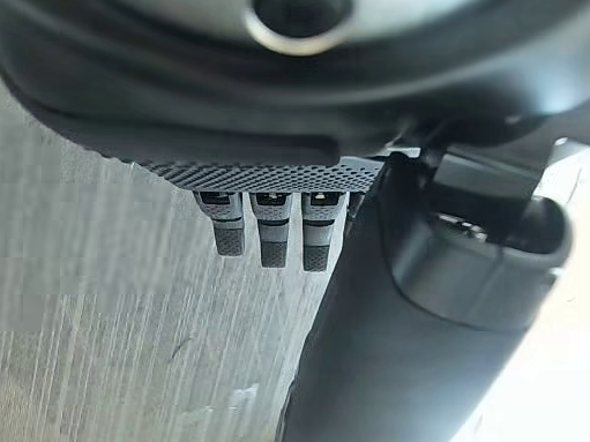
Looking at this photo, what's the depth of pixel [413, 150]?
61 millimetres
For this image, determine the depth of pixel [465, 398].
59 millimetres
In this picture, how far from the camera is pixel [353, 184]?
104 millimetres
